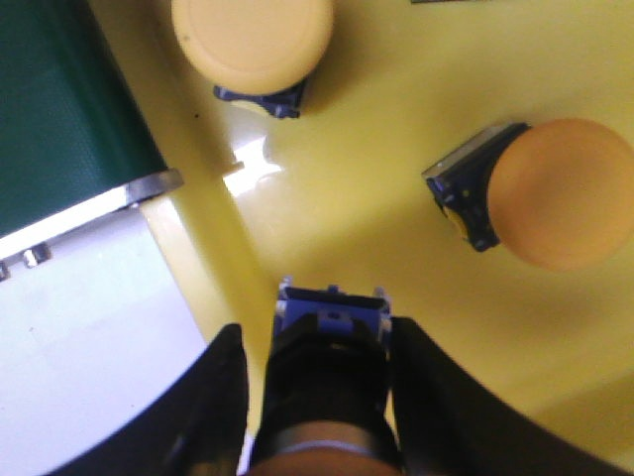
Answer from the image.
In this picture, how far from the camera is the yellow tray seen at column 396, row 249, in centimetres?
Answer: 20.4
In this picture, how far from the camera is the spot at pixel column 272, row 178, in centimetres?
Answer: 20.0
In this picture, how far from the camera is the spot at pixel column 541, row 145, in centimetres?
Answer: 12.3
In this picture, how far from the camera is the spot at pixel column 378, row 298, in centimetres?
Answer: 12.8
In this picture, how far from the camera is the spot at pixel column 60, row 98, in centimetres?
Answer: 12.8
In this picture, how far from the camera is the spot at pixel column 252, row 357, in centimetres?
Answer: 17.6
